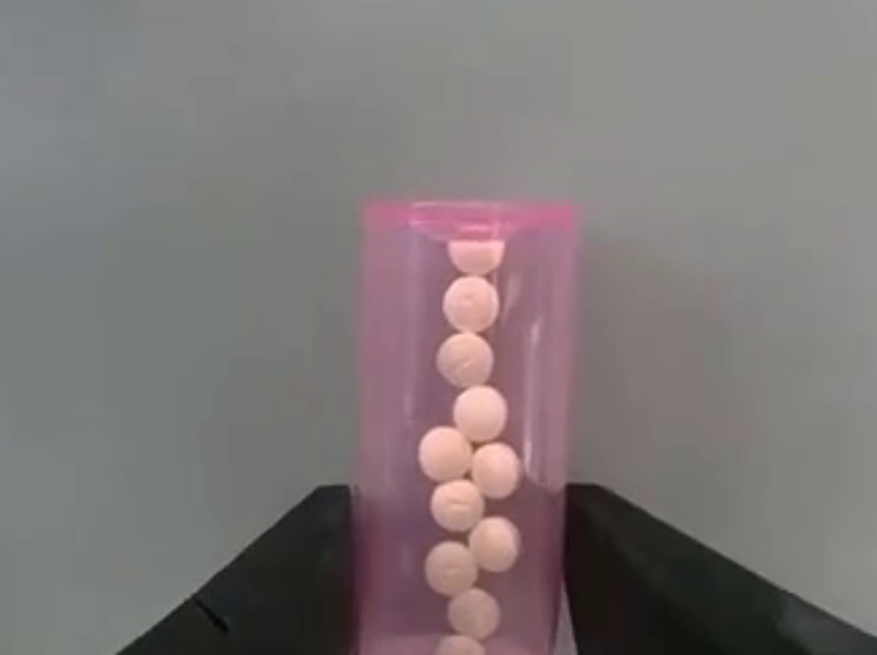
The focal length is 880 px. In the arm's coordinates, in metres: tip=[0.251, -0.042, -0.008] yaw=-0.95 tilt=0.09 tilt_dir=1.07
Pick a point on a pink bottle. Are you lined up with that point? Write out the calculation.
Pink bottle: at (462, 443)
Going straight down, the gripper lands at: (480, 536)
Gap right in the picture ≈ -0.003 m
Gap up in the picture ≈ 0.016 m
Picture right, in the arm's axes = (cos(yaw), sin(yaw)) = (cos(-0.95), sin(-0.95)) = (0.582, -0.813)
Picture up, in the arm's axes = (-sin(yaw), cos(yaw)) = (0.813, 0.582)
Move = gap right × picture right + gap up × picture up = -0.003 × (0.582, -0.813) + 0.016 × (0.813, 0.582) = (0.011, 0.012) m
Goal = tip + move = (0.251, -0.042) + (0.011, 0.012) = (0.262, -0.030) m
Length of the move = √(0.011² + 0.012²) = 0.016 m
Lined up (within 0.02 m)? 0.016 < 0.02, so yes
